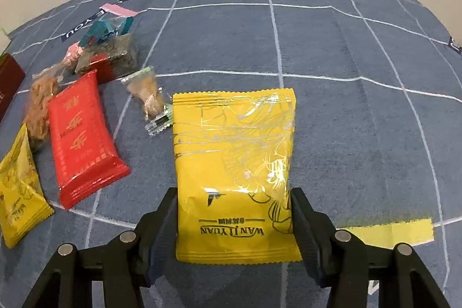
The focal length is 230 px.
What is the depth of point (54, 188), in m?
0.134
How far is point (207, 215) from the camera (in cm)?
10.5
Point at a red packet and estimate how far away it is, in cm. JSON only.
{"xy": [86, 160], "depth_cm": 13.2}
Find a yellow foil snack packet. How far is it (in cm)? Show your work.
Pixel: (232, 141)
Edges: (177, 179), (287, 175)
Apparent size = sqrt((287 - 177)**2 + (179 - 175)**2) = 110 px
Physical size ~ 5.6 cm
Depth = focal length * physical size / apparent size = 230 * 5.6 / 110 = 11.7 cm
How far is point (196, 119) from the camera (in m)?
0.125
